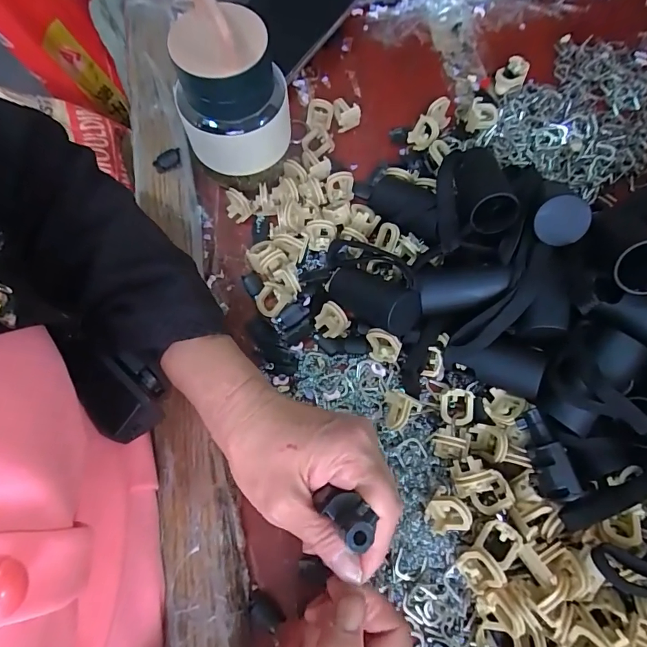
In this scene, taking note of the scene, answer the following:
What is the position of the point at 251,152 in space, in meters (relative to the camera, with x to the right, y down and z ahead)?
(-0.051, -0.123, 0.303)

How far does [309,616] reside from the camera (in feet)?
0.675

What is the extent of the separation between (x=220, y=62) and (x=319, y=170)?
0.112 metres

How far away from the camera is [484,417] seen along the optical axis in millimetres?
277

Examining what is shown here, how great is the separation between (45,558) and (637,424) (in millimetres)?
263

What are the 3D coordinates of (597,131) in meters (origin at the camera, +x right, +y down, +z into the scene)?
(0.226, -0.158, 0.343)

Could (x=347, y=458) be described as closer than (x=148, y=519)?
Yes

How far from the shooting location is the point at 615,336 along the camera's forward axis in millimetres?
232

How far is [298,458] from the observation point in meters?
0.200

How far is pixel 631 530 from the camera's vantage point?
0.235m

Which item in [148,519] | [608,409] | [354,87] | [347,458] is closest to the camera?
[347,458]

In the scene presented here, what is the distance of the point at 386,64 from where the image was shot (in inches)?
15.46

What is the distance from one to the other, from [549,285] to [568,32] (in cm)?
30.1

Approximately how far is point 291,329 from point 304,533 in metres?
0.147

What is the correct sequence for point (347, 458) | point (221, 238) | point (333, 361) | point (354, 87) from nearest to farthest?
point (347, 458)
point (333, 361)
point (221, 238)
point (354, 87)

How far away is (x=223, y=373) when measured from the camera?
0.743ft

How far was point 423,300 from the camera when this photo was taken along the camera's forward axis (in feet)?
0.924

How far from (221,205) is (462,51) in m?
0.271

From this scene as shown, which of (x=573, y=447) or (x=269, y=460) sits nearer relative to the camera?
(x=269, y=460)

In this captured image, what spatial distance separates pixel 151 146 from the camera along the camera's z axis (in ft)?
1.128

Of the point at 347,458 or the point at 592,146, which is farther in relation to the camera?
the point at 592,146

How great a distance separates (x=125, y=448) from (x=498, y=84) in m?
0.412

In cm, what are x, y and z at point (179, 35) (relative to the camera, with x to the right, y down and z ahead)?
(-8.8, -17.5, 25.8)
